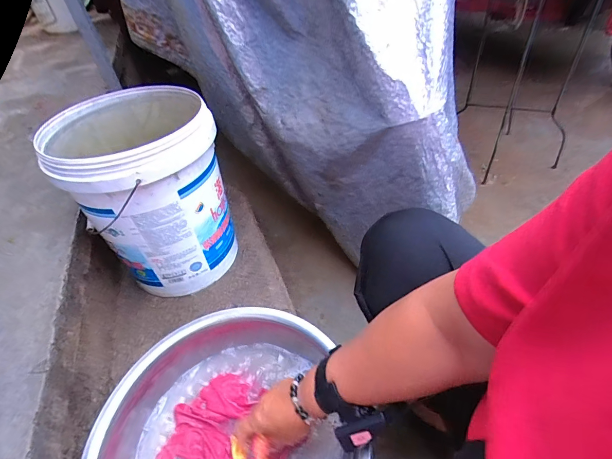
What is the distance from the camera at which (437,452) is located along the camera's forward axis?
657mm

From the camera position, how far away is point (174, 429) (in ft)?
1.79

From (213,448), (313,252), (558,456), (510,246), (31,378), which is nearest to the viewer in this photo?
(558,456)

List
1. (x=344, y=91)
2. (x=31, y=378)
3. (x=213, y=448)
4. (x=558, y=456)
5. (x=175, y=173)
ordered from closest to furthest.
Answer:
(x=558, y=456) < (x=31, y=378) < (x=213, y=448) < (x=175, y=173) < (x=344, y=91)

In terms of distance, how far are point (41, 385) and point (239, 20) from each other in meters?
0.75

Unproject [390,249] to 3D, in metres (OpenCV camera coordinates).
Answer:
(0.101, 0.024, 0.412)

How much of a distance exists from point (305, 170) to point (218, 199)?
0.23m

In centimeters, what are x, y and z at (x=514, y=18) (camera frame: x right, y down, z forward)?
(100.1, -101.4, 165.5)

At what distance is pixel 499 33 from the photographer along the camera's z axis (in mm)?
1760

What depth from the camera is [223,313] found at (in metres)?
0.60

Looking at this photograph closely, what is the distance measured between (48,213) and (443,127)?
0.79m

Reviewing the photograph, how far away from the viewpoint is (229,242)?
800 mm

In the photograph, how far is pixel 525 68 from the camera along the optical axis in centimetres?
154.1

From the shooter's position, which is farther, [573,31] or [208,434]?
[573,31]

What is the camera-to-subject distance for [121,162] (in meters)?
0.53

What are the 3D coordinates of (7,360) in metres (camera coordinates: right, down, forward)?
(-0.406, 0.178, 0.468)

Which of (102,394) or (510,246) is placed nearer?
(510,246)

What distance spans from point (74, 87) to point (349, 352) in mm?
1435

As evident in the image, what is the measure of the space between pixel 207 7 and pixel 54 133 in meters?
0.44

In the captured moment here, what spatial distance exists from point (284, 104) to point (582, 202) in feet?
2.21

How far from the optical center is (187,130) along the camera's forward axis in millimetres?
582

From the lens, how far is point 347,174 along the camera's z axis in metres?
0.76

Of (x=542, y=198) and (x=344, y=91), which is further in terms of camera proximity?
(x=542, y=198)
